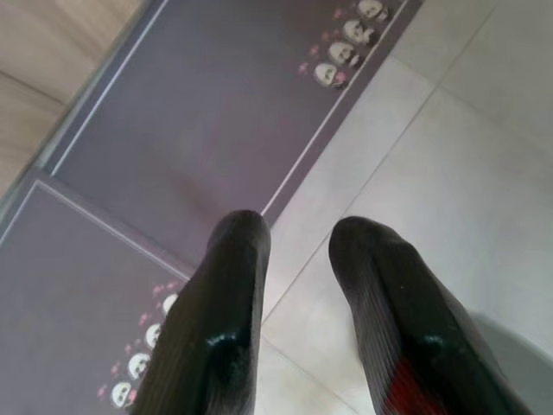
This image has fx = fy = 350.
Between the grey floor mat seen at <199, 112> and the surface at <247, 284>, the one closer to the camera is the surface at <247, 284>.
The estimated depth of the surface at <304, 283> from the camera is 0.65 m.
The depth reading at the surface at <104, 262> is 0.66 m.
